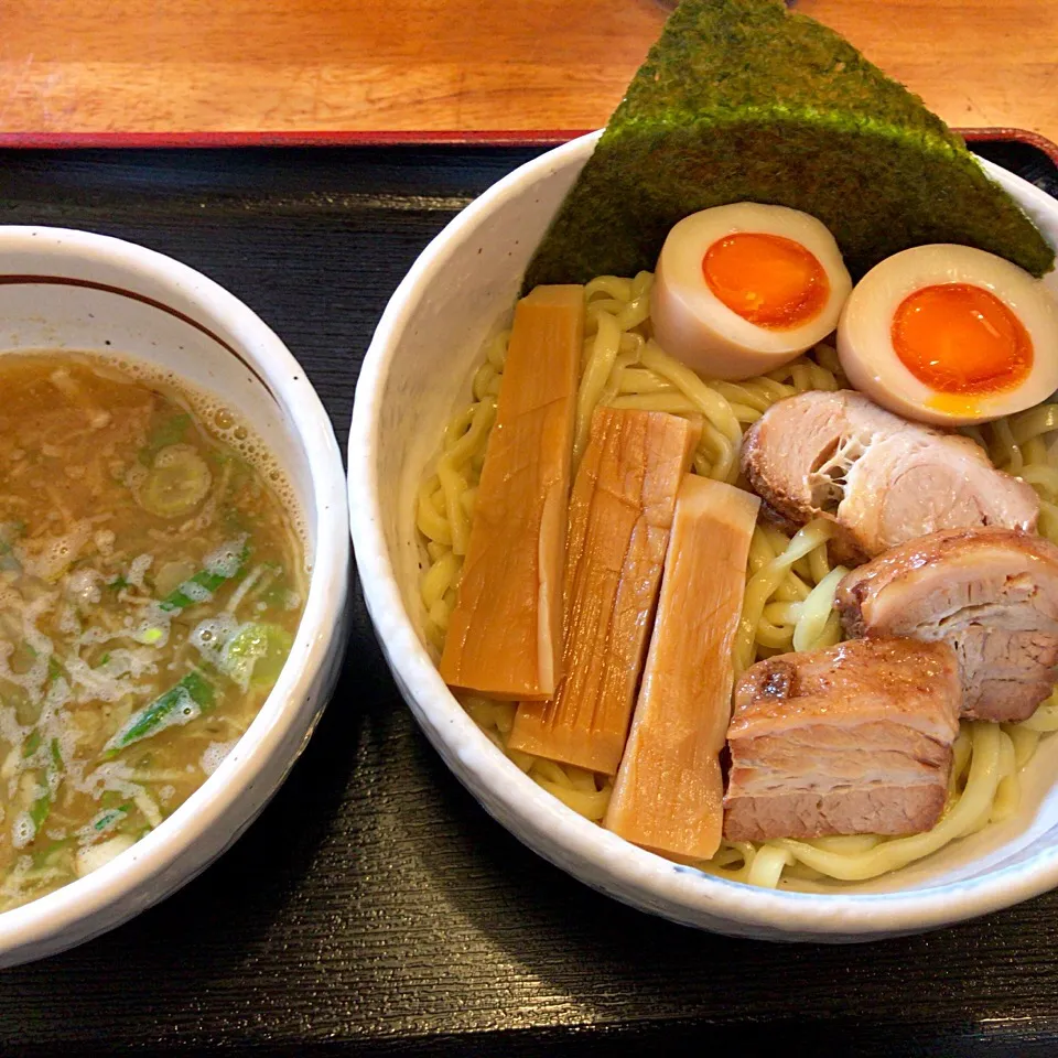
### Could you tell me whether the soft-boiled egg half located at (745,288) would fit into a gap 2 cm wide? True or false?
False

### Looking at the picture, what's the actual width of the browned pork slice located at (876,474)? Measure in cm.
3.4

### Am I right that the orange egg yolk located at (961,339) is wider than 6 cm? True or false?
False

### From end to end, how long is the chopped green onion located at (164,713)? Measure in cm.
2.7

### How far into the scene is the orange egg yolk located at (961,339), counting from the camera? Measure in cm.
31.7

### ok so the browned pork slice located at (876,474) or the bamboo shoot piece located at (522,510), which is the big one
bamboo shoot piece

